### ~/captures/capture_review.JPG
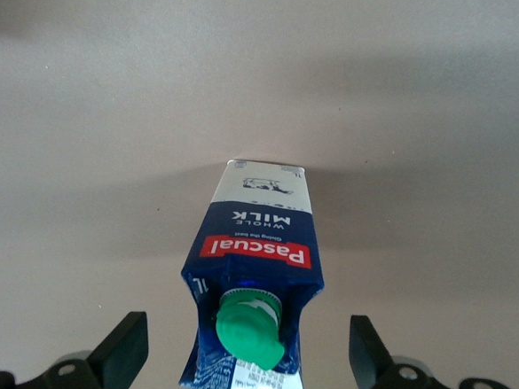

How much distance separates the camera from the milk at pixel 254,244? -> 187 mm
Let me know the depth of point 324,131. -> 325 mm
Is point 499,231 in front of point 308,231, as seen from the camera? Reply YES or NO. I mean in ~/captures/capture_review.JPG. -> NO
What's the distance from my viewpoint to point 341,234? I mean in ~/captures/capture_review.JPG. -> 365 mm
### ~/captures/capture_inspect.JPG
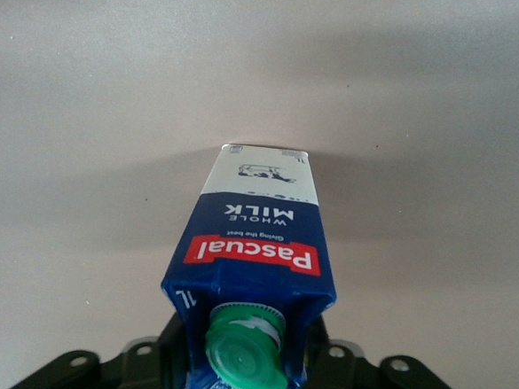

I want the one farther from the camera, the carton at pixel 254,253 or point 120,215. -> Point 120,215
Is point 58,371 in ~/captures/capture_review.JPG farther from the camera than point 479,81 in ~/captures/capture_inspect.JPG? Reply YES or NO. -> NO
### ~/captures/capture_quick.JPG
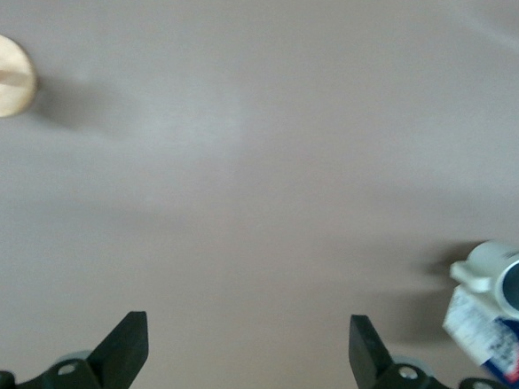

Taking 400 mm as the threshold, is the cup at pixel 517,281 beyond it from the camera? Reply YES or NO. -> YES
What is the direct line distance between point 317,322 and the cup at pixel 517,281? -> 306 mm
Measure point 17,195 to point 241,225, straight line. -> 398 mm
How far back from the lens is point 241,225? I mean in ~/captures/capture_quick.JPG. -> 562 mm
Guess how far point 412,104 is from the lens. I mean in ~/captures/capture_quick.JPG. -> 506 mm
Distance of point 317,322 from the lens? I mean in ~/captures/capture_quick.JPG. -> 562 mm
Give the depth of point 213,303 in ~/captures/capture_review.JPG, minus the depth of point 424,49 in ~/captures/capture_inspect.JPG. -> -97 mm
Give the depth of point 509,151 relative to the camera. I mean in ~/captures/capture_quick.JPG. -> 495 mm
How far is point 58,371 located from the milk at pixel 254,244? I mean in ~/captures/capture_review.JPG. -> 105 mm
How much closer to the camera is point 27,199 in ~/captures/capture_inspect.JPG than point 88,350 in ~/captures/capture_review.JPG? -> 110 mm
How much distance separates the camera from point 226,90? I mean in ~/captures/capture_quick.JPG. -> 541 mm
